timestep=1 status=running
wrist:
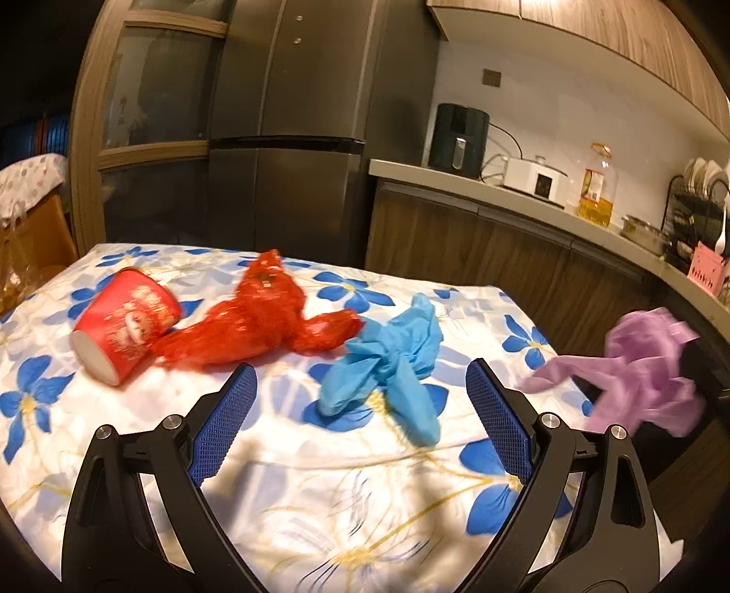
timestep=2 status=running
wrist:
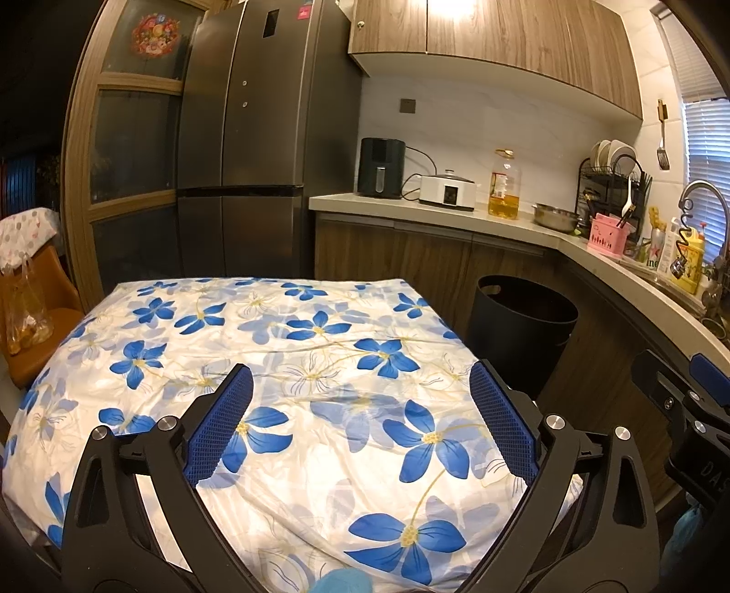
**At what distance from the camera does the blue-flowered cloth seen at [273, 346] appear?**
38.2 centimetres

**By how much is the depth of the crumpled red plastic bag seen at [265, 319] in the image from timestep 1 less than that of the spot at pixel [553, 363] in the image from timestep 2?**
24.0 centimetres

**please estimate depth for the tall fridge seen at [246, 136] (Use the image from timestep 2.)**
89.1 centimetres

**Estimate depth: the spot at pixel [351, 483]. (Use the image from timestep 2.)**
21.4 centimetres

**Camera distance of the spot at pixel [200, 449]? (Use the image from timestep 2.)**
6.4 centimetres

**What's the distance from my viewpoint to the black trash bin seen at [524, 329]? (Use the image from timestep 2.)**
39.0 centimetres

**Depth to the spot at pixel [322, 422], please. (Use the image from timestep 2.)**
27.3 centimetres

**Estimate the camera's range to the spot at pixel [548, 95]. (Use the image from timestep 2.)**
94.1 centimetres

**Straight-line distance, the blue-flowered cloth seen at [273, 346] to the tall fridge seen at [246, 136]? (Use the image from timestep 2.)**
90.4 centimetres

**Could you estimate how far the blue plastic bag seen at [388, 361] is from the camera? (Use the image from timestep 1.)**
18.0 centimetres

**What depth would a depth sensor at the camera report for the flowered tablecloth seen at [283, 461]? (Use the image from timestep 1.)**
12.9 centimetres

